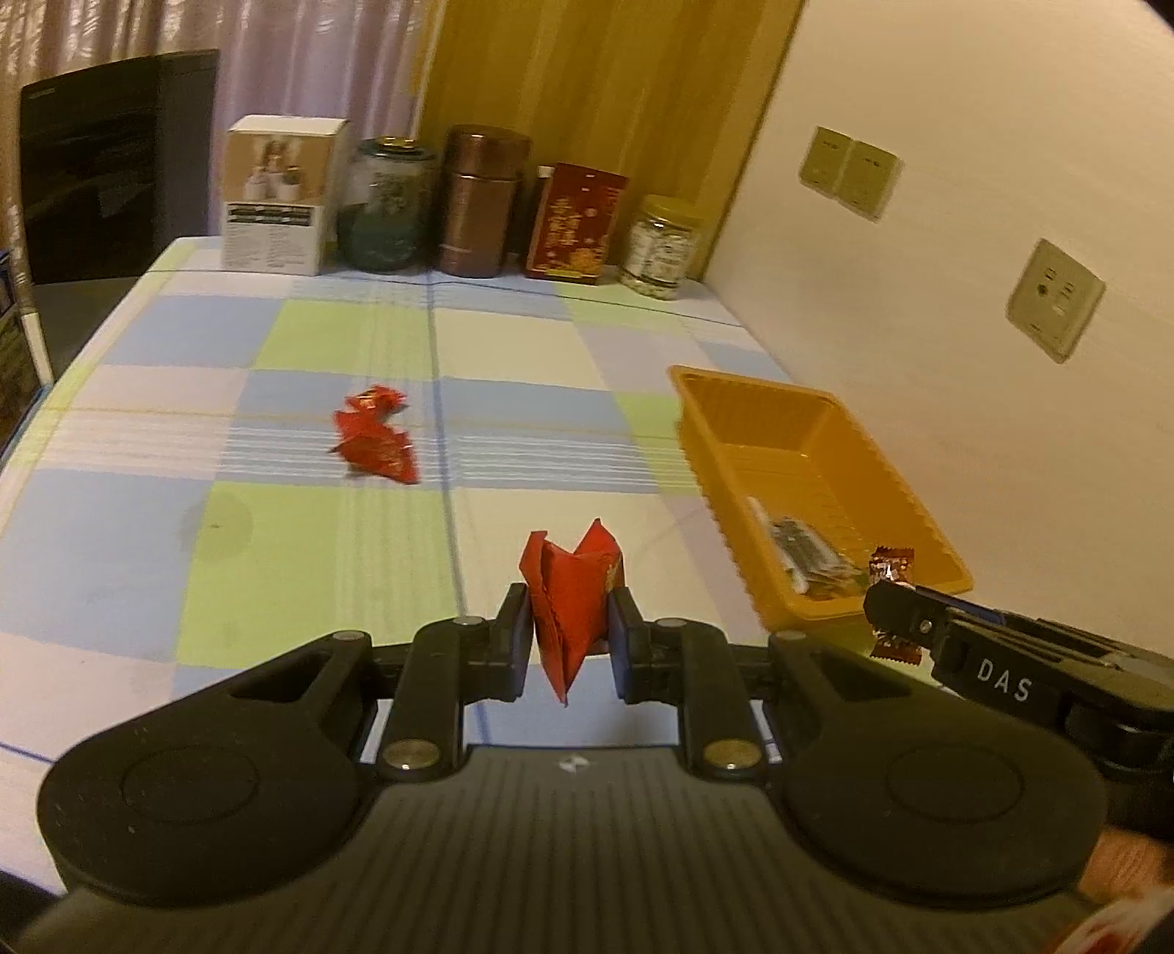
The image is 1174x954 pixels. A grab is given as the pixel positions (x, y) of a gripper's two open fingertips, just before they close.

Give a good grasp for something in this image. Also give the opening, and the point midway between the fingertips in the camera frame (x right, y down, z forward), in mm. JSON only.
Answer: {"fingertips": [[316, 440], [420, 457]], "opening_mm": 83, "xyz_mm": [-153, -12, 393]}

